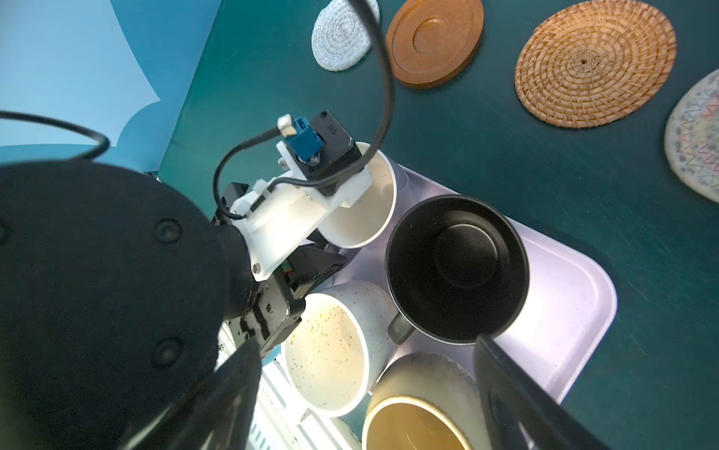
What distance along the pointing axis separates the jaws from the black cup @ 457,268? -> 13.5 centimeters or so.
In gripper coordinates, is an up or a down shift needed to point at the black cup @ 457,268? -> Move the gripper down.
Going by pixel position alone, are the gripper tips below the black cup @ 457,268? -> Yes.
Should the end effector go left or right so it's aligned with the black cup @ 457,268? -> Right for the black cup @ 457,268.
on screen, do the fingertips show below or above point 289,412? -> The fingertips appear above point 289,412 in the photo.
